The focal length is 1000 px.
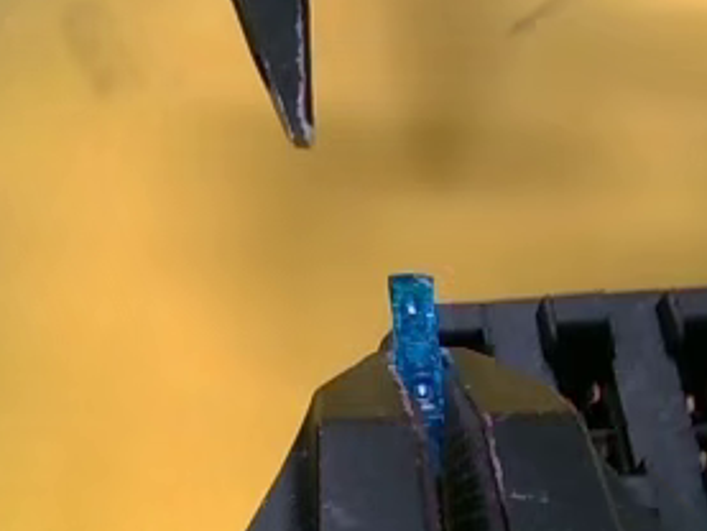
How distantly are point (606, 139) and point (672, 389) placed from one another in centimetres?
7.1

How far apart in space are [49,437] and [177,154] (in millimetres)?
59

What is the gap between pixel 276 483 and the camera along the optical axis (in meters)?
0.08

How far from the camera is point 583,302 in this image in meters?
0.13

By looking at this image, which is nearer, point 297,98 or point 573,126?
point 297,98

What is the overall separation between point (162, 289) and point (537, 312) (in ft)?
0.22

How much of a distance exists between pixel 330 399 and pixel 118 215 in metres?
0.10

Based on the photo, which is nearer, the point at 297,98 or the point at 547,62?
the point at 297,98

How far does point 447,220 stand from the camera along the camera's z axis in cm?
17.0

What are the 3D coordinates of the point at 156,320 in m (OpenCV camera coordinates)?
(-0.032, 0.009, 0.161)

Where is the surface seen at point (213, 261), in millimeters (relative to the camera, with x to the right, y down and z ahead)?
(-24, -1, 167)

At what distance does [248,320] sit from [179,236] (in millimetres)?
22

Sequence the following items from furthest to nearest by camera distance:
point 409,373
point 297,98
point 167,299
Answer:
point 167,299 → point 297,98 → point 409,373

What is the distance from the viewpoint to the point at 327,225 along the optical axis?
171 millimetres

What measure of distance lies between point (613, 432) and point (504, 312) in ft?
0.07

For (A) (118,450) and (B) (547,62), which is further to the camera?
(B) (547,62)

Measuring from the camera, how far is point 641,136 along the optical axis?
0.18m

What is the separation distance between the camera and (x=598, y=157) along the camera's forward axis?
0.584ft

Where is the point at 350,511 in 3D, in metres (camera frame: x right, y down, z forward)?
(0.000, 0.017, 0.069)

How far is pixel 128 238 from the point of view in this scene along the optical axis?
0.562ft

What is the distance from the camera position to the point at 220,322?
160 mm

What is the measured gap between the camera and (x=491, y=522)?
0.231 ft

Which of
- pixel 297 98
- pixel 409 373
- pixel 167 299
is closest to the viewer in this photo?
pixel 409 373
